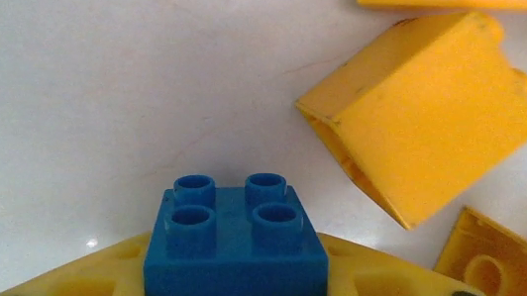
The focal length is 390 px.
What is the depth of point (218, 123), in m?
0.111
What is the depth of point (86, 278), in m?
0.070
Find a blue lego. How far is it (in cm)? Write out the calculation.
Location: (236, 263)
Endpoints: (145, 260), (327, 260)
Apparent size = 327 - 145 = 182 px
True size: about 3.1 cm
Distance = focal length * true size / apparent size = 390 * 3.1 / 182 = 6.6 cm
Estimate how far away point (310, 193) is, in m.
0.116
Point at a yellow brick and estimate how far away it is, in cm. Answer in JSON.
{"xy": [428, 107], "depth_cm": 8.2}
